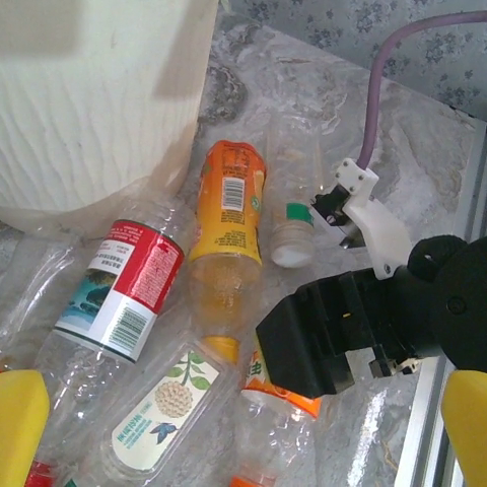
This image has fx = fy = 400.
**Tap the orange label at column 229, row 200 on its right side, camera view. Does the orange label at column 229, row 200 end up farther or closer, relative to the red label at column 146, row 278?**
Closer

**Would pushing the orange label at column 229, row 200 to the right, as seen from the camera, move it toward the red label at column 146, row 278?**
No

